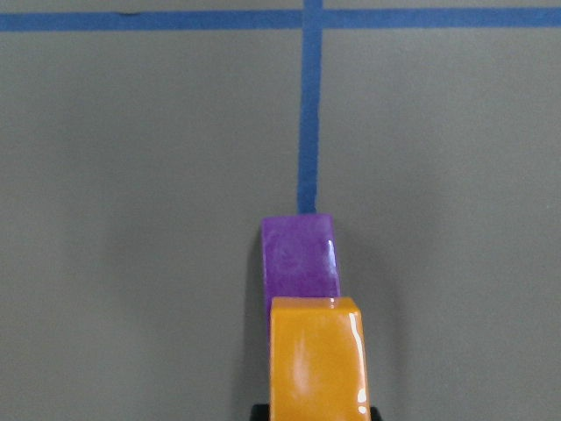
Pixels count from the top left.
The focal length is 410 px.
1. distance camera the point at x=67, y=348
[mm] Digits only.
209
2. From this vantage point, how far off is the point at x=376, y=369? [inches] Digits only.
7.7
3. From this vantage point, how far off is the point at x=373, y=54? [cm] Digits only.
20.1
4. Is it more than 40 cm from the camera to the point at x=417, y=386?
nope
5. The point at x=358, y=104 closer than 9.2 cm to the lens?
nope
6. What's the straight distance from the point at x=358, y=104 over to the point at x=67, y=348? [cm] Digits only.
19.3
